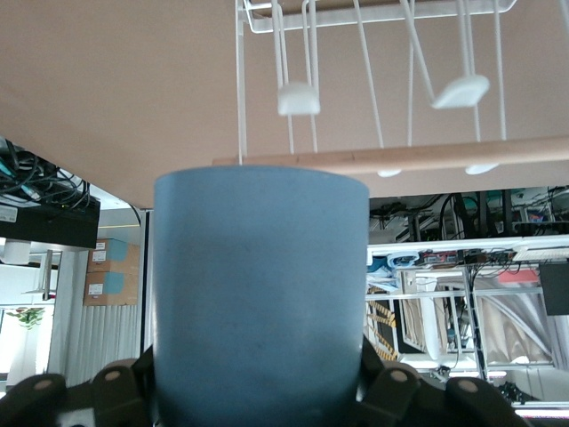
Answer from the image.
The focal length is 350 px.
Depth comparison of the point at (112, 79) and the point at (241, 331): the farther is the point at (112, 79).
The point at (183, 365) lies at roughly 97 mm from the camera.
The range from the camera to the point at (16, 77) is 379 mm.
